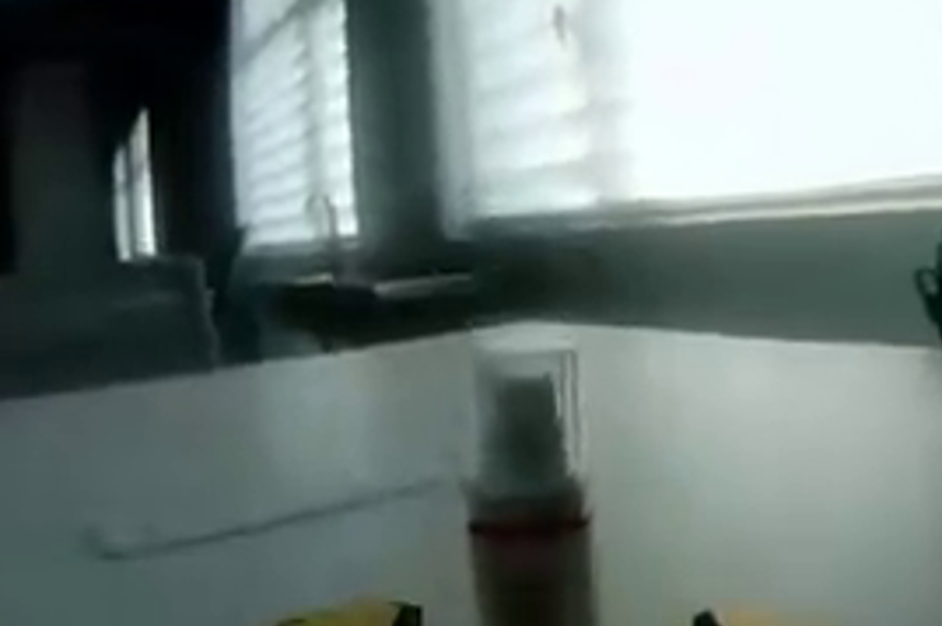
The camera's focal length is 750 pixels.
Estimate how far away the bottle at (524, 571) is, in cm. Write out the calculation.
True span ≈ 2.6 cm
Edges: (474, 574), (589, 568)
Span in pixels = √((589 - 474)² + (574 - 568)²) = 115 px
Distance = focal length × true span / span in pixels = 750 × 2.6 / 115 = 17.0 cm
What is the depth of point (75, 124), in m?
3.998
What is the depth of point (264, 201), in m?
3.657
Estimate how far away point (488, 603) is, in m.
0.160
